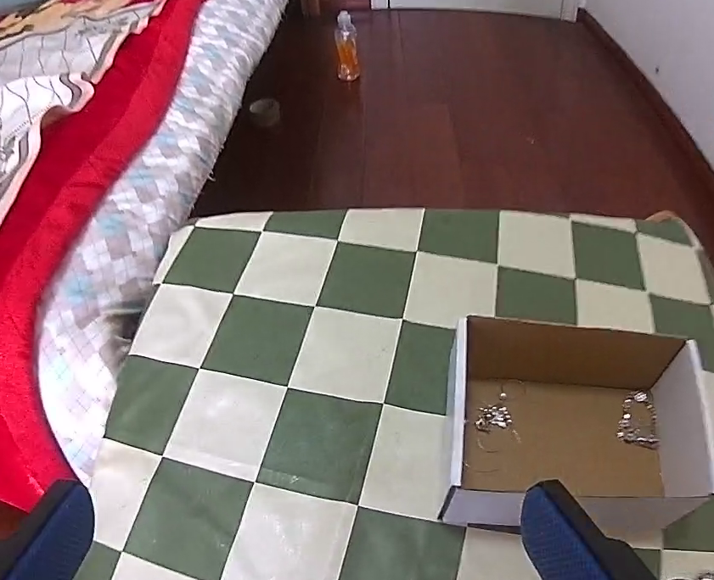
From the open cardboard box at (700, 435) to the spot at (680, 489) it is 0.044 m.
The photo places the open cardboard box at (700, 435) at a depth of 0.286 m.
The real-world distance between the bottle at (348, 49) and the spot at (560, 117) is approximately 0.697 m.
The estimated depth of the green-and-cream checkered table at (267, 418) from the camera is 0.377 m.
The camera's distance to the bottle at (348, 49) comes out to 1.553 m.
